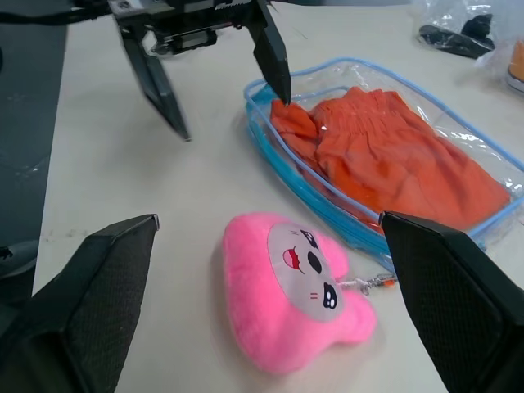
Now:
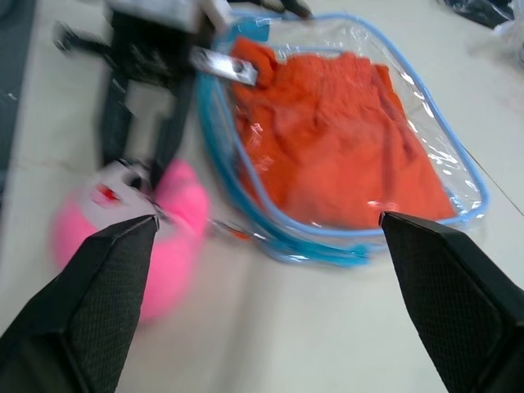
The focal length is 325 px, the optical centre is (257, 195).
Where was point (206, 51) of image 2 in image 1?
moved
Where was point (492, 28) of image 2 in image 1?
[475, 59]
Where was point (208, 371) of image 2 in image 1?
out of view
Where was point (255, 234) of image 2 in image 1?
hidden
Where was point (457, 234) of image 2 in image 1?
on the gripper
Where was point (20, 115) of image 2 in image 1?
[46, 193]
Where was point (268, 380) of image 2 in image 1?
out of view
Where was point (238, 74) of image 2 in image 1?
moved
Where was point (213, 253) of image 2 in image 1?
hidden
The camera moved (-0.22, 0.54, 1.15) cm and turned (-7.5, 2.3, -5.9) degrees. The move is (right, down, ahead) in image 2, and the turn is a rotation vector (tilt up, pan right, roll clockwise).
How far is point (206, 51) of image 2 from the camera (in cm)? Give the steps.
Same point in image 1: it moved, so can't triangulate
Estimated depth ≈ 17.3 cm
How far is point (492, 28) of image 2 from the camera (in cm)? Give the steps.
Same point in image 1: (475, 59)
Lens distortion: small
With the camera's turn undone = (475, 59) rotated by (7.5, -2.3, 5.9) degrees = (484, 35)
Parallax in x = 484 − 492 = -8 px, too small to triangulate
Estimated depth ≈ 57.4 cm
